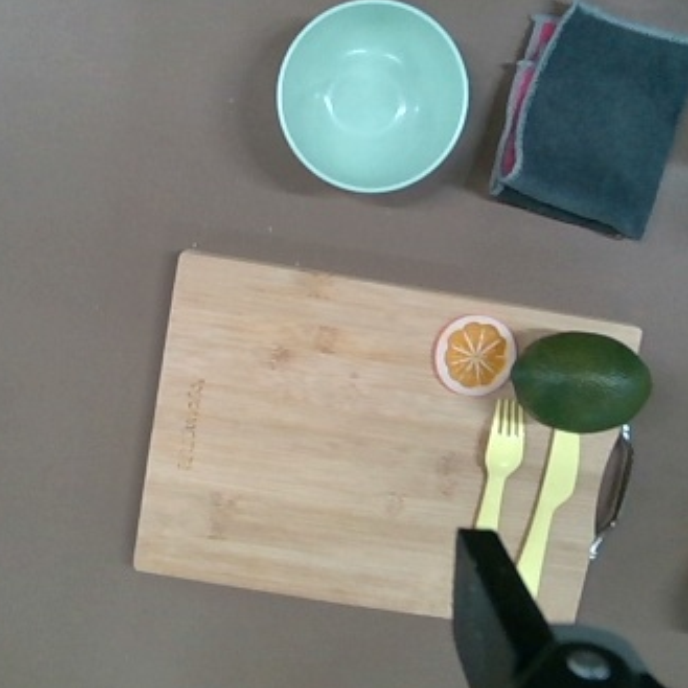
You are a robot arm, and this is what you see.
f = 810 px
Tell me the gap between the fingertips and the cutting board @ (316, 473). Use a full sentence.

The gap between the jaw tips and the cutting board @ (316, 473) is about 42.9cm.

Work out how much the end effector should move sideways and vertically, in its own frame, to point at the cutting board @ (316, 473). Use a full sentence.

To center the cutting board @ (316, 473) on the tool axis, the gripper moves 4.3cm to the right and 14.6cm down.

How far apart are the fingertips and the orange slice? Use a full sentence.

Distance from the claw tips to the orange slice is estimated at 42.6cm.

